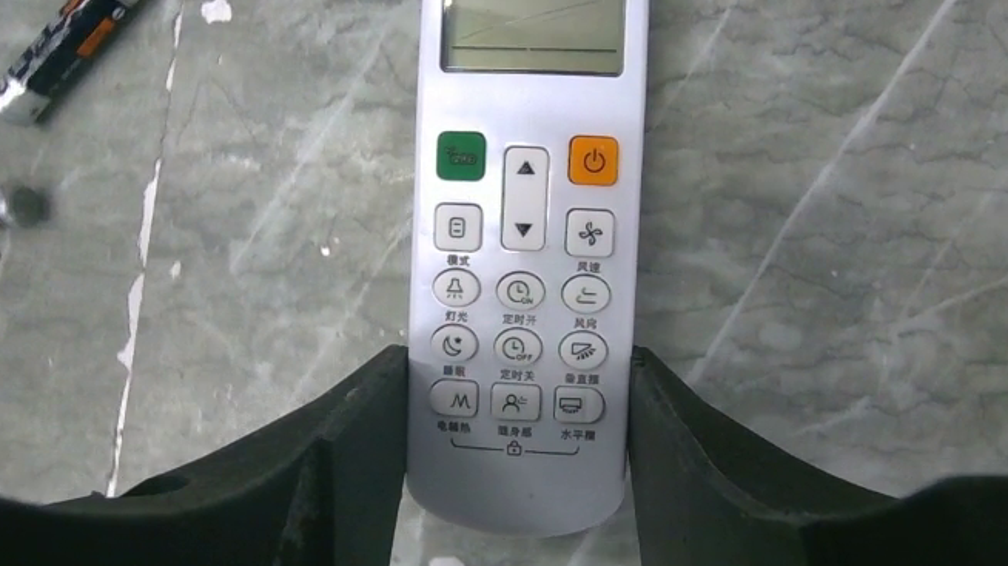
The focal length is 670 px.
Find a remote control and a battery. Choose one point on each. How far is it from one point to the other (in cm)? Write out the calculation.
Remote control: at (532, 64), depth ≈ 13.4 cm
Battery: at (96, 10), depth ≈ 14.6 cm
Difference across the image ≈ 9.8 cm
Depth difference = 14.6 - 13.4 = 1.2 cm
Total distance = √(difference across the image² + depth difference²) = √(9.8² + 1.2²) = 9.9 cm
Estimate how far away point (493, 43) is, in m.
0.134
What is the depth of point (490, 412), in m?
0.135
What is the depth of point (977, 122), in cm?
15.4
